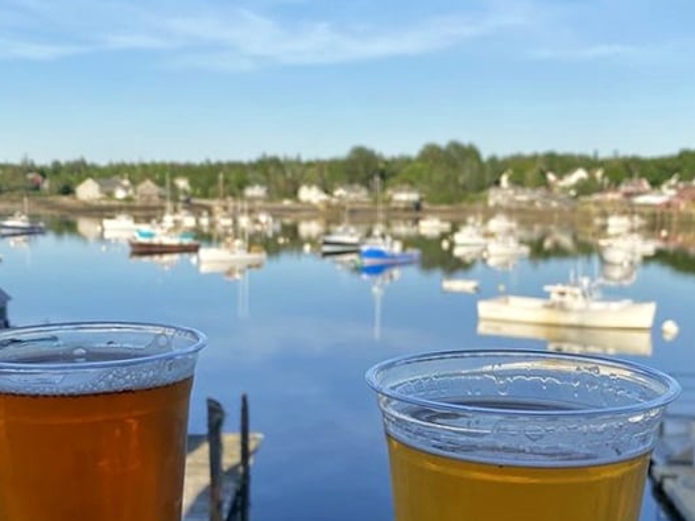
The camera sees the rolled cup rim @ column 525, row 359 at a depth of 39 centimeters.
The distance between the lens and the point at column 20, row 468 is 39 centimeters.
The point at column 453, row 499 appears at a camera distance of 37 centimeters.
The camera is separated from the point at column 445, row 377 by 39 centimeters.
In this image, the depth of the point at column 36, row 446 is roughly 38 centimeters.
